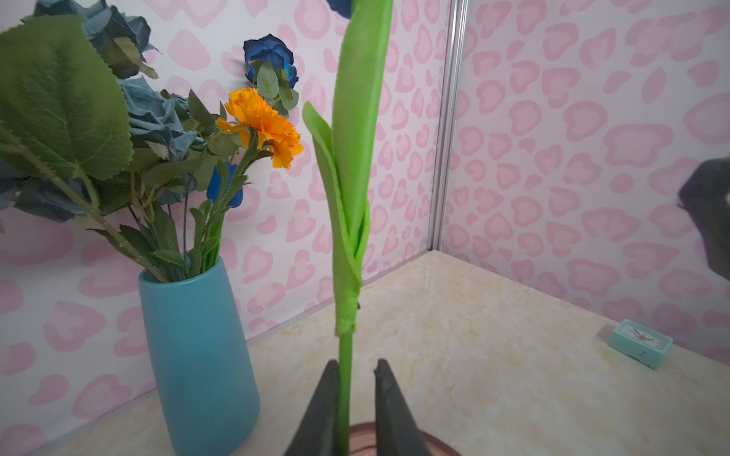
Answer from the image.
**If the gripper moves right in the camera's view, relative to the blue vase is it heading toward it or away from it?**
away from it

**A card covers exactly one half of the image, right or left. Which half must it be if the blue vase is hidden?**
left

